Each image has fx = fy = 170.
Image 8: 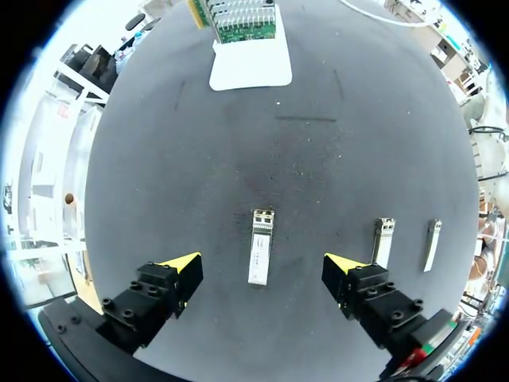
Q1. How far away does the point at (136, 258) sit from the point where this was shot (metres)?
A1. About 0.126 metres.

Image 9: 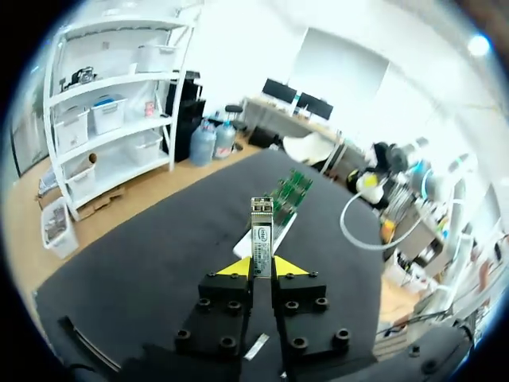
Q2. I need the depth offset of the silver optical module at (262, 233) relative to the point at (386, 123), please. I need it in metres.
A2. About -1.983 metres.

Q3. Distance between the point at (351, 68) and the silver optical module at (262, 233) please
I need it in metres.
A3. About 3.284 metres.

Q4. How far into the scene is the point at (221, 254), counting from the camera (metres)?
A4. About 0.334 metres.

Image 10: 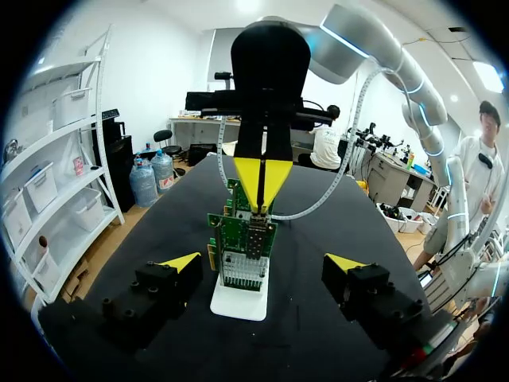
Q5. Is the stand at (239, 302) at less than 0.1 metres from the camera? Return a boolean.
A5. False

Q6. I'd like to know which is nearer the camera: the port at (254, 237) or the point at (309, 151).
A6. The port at (254, 237).

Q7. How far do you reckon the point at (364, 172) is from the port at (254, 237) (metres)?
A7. About 2.409 metres.

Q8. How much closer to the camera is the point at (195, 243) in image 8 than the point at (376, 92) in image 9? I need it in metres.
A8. 1.827 metres.

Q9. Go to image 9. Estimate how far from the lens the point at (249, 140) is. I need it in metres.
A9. About 2.770 metres.

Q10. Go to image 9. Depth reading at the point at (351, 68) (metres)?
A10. About 1.981 metres.

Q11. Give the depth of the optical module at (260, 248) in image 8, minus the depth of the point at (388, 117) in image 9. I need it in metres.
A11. -1.908 metres.

